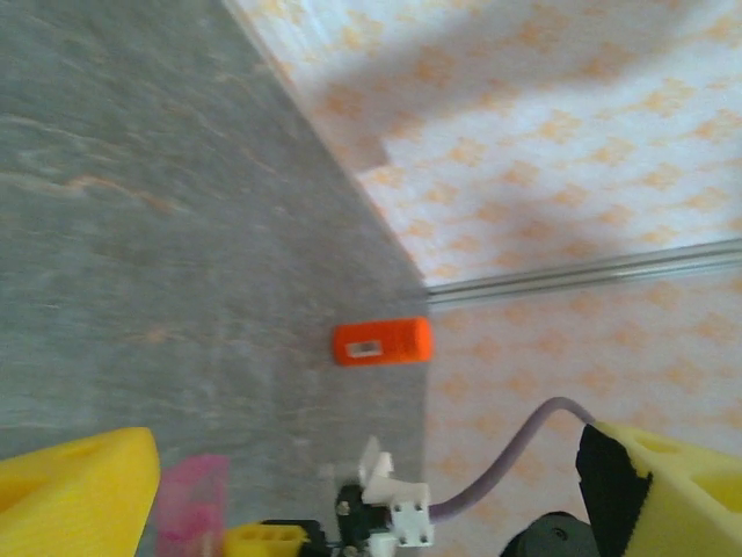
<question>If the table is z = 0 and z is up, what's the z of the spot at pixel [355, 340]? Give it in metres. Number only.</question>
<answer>0.032</answer>
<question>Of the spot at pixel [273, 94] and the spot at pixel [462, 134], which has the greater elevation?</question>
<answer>spot at pixel [462, 134]</answer>
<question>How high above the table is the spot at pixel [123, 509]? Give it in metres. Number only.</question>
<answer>0.205</answer>
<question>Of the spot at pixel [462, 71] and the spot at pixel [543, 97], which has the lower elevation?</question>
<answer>spot at pixel [462, 71]</answer>
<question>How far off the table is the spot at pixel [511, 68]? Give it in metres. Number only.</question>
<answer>0.245</answer>
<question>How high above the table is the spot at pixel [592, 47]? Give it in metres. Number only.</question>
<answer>0.333</answer>
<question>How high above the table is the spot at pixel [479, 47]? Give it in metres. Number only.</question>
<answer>0.217</answer>
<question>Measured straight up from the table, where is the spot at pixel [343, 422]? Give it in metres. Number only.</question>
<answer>0.000</answer>
